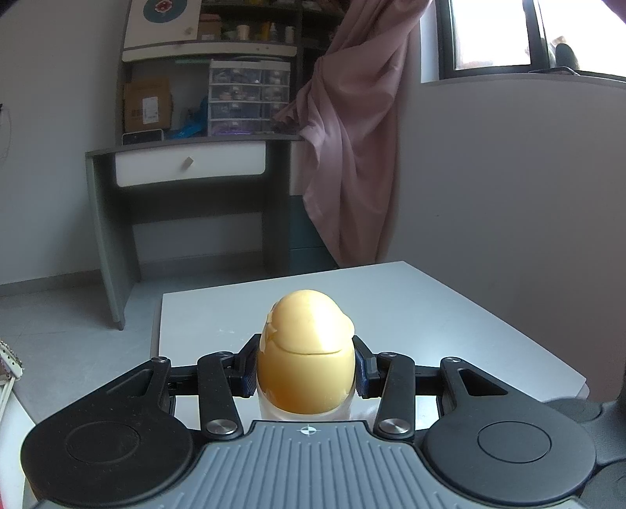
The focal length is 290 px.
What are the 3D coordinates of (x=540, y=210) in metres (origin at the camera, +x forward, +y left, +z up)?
(0.563, -0.582, 0.163)

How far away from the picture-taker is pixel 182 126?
121.8 cm

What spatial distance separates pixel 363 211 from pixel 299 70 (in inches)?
30.14

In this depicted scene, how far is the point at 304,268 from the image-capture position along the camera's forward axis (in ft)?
4.072

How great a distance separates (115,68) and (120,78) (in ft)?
0.729

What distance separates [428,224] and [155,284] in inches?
54.03

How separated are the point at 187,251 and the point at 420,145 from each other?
129.0 cm

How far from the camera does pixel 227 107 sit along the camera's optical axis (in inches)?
43.88

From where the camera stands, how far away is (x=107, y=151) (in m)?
0.774

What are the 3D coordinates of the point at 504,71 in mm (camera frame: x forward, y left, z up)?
(599, -604, 634)

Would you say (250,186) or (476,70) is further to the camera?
(250,186)

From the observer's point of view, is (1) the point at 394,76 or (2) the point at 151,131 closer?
(1) the point at 394,76

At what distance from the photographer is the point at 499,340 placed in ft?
0.979

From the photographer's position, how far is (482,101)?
645mm

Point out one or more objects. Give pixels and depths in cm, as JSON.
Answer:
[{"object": "yellow egg-shaped container", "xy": [306, 358], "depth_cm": 9.9}, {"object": "white drawer", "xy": [189, 166], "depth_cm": 91.8}, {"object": "pink curtain", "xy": [352, 156], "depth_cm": 104.8}, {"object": "white table", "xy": [430, 313], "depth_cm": 36.2}]

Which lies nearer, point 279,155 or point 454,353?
point 454,353

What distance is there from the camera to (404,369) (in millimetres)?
93

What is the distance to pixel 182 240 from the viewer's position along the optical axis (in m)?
1.513
